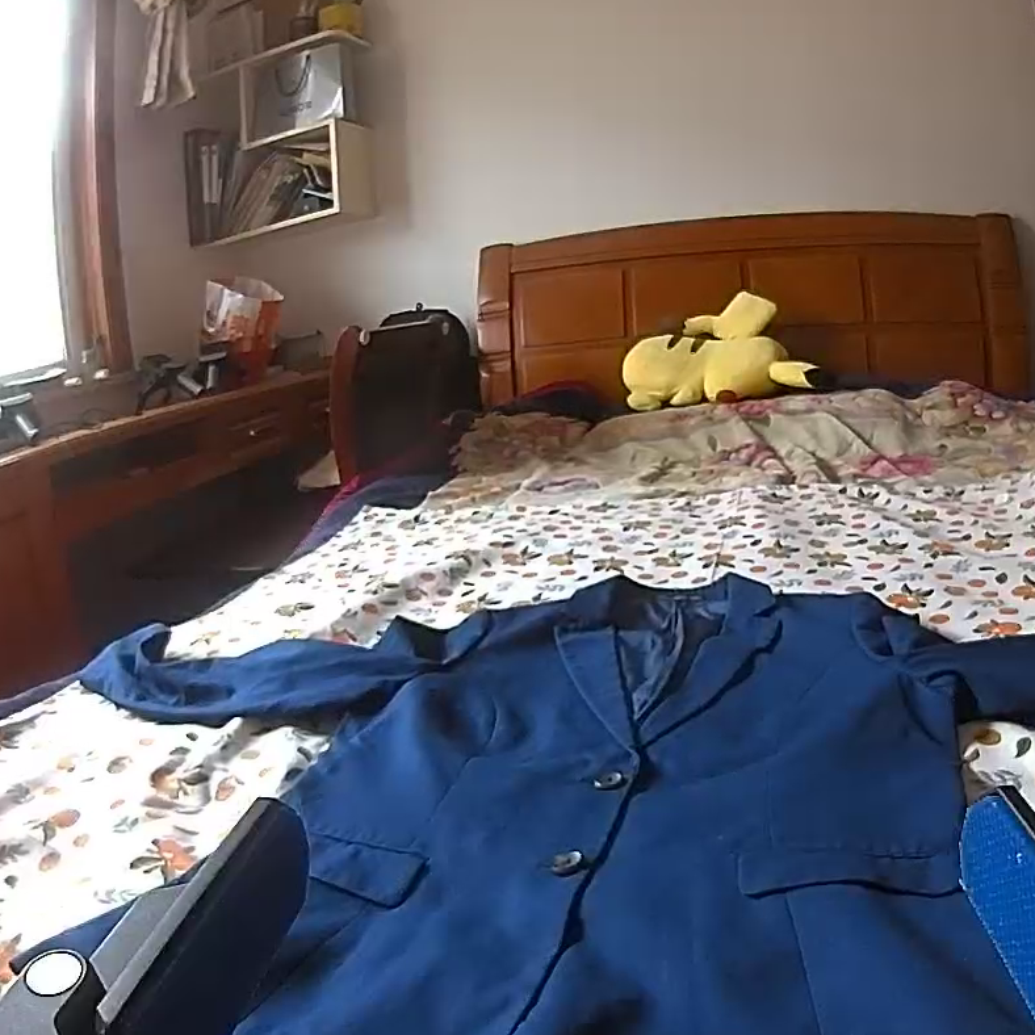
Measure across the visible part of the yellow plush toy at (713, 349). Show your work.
Real span: about 38.0 cm
Edges: (622, 366), (774, 339)
Span in pixels = sqrt((774 - 622)^2 + (366 - 339)^2) = 154 px
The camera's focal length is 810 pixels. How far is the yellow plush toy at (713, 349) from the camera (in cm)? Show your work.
Depth = focal length * real span / span in pixels = 810 * 38.0 / 154 = 199.9 cm
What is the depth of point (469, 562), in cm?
105.8
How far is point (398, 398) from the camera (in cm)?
171.7
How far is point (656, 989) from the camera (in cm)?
33.7
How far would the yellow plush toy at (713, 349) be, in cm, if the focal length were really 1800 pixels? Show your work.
Depth = focal length * real span / span in pixels = 1800 * 38.0 / 154 = 444.2 cm
